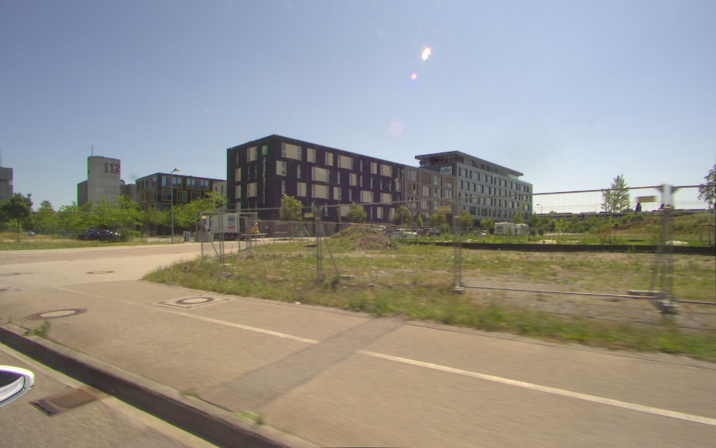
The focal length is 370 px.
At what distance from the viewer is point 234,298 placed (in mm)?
7270

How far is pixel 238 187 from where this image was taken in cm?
6730

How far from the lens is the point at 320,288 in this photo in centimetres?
754

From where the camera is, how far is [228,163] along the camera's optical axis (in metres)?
70.0

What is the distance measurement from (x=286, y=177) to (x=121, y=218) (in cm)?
2471

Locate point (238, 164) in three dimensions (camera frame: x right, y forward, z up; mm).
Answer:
(-21980, 67256, 11629)

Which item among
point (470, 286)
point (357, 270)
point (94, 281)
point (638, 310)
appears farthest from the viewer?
point (357, 270)

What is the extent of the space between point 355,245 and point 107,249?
18.9 m

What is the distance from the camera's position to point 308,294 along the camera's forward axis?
22.9 ft

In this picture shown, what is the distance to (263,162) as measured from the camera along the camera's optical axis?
61738 millimetres

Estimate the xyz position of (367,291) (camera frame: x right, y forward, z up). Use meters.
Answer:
(0.16, 6.43, -1.01)

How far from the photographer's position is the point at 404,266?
50.8ft

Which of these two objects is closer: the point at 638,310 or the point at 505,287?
the point at 638,310

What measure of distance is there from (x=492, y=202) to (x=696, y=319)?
11.8 ft

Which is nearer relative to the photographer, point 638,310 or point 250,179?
point 638,310

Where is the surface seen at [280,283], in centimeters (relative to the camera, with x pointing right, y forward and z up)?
(-175, 825, -113)

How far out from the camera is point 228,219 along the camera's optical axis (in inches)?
1860

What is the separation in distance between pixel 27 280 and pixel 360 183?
6628 cm

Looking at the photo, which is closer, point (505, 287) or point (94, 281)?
point (505, 287)

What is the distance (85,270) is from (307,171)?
53.8 meters

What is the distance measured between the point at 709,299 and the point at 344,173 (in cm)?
6592

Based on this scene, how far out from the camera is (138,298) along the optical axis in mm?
7195

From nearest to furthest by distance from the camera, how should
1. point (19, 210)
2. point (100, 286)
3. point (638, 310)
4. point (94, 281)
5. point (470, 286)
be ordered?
point (638, 310) < point (470, 286) < point (100, 286) < point (94, 281) < point (19, 210)
